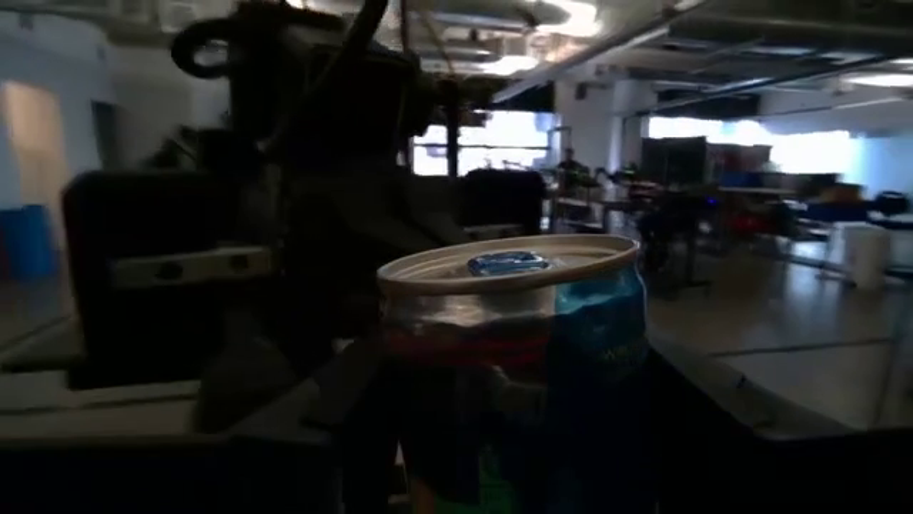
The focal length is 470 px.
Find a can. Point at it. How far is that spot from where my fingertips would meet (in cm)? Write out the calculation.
Where the fingertips would meet: pixel (504, 339), depth: about 10.9 cm
Can: pixel (515, 320), depth: about 7.6 cm
Forward = object depth - fingertip depth = 7.6 - 10.9 = -3.3 cm
Right of the fingertips: about -0.1 cm
Down from the fingertips: about -0.9 cm
Total distance = sqrt(forward^2 + right^2 + down^2) = sqrt((-3.3)^2 + (-0.1)^2 + (-0.9)^2) = 3.4 cm
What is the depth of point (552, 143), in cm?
543.5
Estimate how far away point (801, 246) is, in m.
5.062
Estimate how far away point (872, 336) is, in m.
3.198
